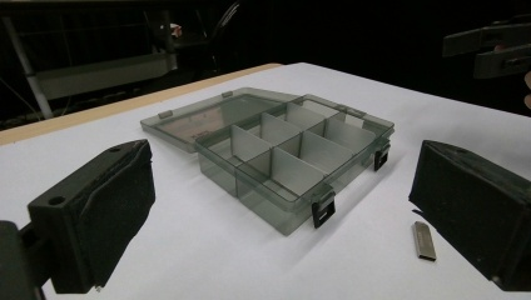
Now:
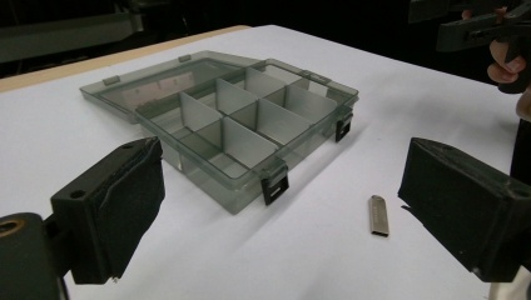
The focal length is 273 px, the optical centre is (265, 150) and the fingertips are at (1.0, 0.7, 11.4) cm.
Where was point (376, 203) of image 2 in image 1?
[420, 228]
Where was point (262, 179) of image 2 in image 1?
[313, 203]
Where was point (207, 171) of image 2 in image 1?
[261, 194]
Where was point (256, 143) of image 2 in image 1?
[303, 170]
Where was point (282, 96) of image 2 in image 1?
[322, 129]
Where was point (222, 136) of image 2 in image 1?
[271, 165]
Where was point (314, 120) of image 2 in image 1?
[357, 150]
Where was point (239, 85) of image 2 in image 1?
[281, 118]
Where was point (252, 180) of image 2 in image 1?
[303, 204]
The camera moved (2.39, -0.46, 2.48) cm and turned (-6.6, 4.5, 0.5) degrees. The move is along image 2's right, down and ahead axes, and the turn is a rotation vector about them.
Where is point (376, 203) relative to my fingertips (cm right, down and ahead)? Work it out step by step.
Match in image 1: (420, 228)
Lens distortion: small, but there's too little parallax to triangulate reliably
Depth ~ 22.5 cm
Right of the camera = (x - centre x) * depth / focal length = (376 - 265) * 22.5 / 273 = 9.1 cm
Down from the camera = (y - centre y) * depth / focal length = (203 - 150) * 22.5 / 273 = 4.4 cm
From the fingertips = (right, down, depth) - fingertips = (9.1, 4.4, 22.5) - (1.0, 0.7, 11.4) = (8.1, 3.7, 11.1) cm
If I closed now, would that point be between the fingertips? no
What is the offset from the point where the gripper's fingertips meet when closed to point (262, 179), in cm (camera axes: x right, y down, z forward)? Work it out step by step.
Match in image 1: (313, 203)
Lens distortion: small
Corrected for the turn = (313, 203) rotated by (6.6, -4.5, -0.5) degrees = (291, 170)
Shift in x = 291 - 262 = 29 px
Pixels from centre = 291 - 265 = 26 px
Depth = (focal length * move right - pixels from centre * move ahead) / shift = (273 * 2.39 - 26 * 2.48) / 29 = (652.47 - 64.48) / 29 = 587.99 / 29 = 20.3 cm
Right of the camera = (x - centre x) * depth / focal length = (262 - 265) * 20.3 / 273 = -0.2 cm
Down from the camera = (y - centre y) * depth / focal length = (179 - 150) * 20.3 / 273 = 2.2 cm
From the fingertips = (right, down, depth) - fingertips = (-0.2, 2.2, 20.3) - (1.0, 0.7, 11.4) = (-1.2, 1.5, 8.9) cm
If I closed now, would that point be between the fingertips? no
